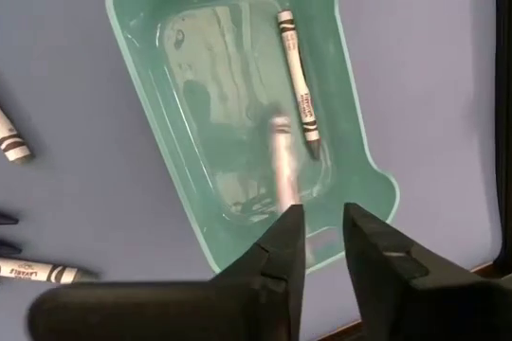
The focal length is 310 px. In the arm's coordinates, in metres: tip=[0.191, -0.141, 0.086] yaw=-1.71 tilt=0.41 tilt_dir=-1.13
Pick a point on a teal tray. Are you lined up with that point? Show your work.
Teal tray: at (192, 113)
Spot straight below the gripper: (256, 179)
Error right in the picture ~ -0.037 m
Error up in the picture ~ 0.040 m
Picture right, in the arm's axes = (cos(yaw), sin(yaw)) = (cos(-1.71), sin(-1.71)) = (-0.139, -0.990)
Picture up, in the arm's axes = (-sin(yaw), cos(yaw)) = (0.990, -0.139)
Move = error right * picture right + error up * picture up = -0.037 * (-0.139, -0.990) + 0.040 * (0.990, -0.139) = (0.045, 0.031) m
Target = tip + move = (0.191, -0.141) + (0.045, 0.031) = (0.236, -0.110) m
Length of the move = sqrt(0.045**2 + 0.031**2) = 0.055 m
Lined up (within 0.02 m)? 0.055 >= 0.02, so no
